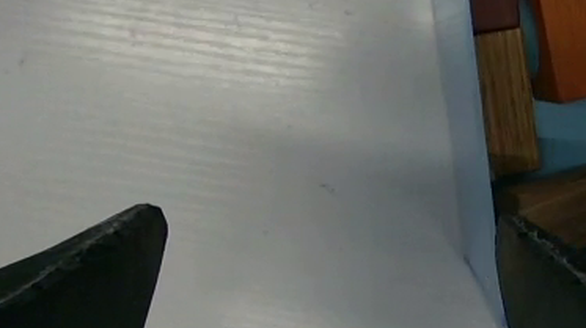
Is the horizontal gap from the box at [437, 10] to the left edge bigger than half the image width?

yes

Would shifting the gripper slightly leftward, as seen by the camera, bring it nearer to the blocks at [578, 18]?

no

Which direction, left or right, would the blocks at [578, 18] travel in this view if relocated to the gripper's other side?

left

